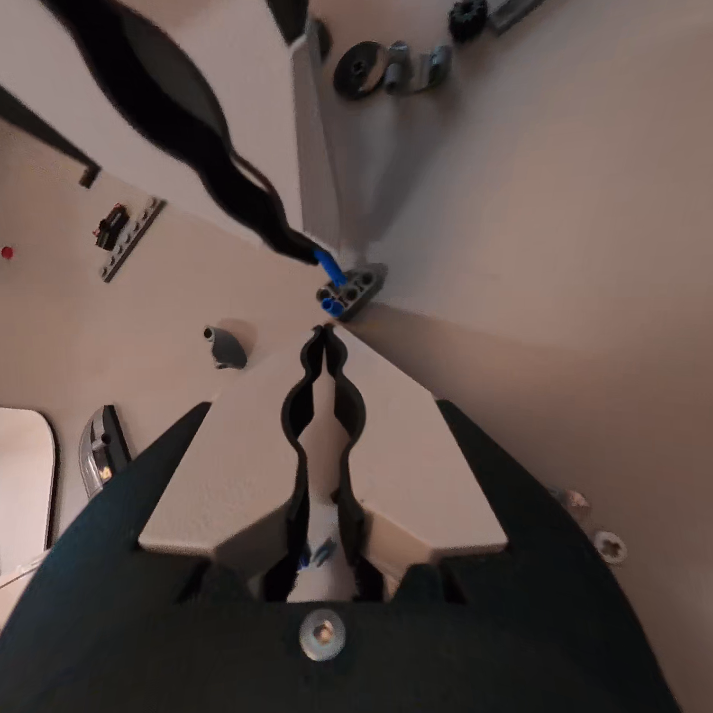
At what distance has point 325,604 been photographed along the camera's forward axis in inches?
2.02

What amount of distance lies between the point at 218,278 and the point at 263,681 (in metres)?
0.166

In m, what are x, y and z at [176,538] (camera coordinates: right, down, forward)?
(-0.031, 0.031, 0.061)

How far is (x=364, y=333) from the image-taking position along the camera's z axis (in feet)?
0.491

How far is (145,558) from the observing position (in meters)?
0.058

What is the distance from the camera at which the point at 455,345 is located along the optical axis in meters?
0.137

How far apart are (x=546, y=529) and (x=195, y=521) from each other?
0.061 m

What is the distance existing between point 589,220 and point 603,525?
92 mm

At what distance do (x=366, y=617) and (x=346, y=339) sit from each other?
0.269 feet

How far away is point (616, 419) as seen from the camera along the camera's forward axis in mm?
118

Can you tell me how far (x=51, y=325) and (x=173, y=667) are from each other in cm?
25.3

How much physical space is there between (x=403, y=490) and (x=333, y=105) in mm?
165

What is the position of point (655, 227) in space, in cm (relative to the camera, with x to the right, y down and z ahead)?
(8.7, -3.7, 12.1)

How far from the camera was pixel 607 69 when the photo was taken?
0.431ft

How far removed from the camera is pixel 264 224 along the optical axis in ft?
0.364

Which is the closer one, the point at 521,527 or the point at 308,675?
the point at 308,675

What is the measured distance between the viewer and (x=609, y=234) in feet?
0.410

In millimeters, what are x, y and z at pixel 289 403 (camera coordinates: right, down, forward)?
(-17, 12, 94)

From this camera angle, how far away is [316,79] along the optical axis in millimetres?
81
